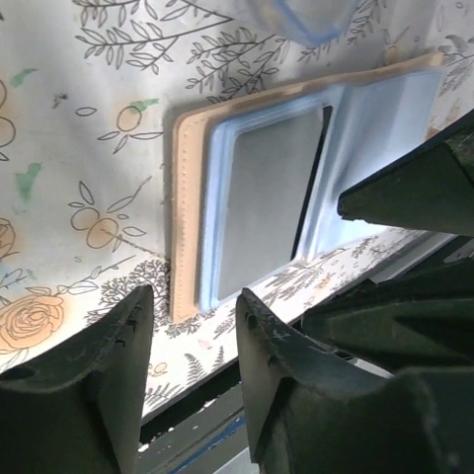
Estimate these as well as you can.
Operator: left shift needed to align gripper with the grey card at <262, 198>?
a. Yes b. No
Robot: b. No
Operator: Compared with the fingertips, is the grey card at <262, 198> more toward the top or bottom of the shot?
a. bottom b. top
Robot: b. top
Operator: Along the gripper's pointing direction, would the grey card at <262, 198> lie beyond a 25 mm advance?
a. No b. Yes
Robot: b. Yes
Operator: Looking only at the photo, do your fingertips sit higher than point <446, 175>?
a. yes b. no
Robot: b. no
